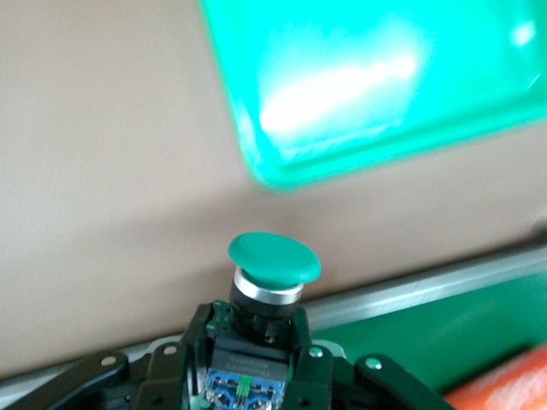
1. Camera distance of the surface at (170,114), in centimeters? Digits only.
27.0
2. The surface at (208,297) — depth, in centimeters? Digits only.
29.2
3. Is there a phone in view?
Nope
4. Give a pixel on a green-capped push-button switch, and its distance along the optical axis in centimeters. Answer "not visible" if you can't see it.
(272,273), 13.3 cm
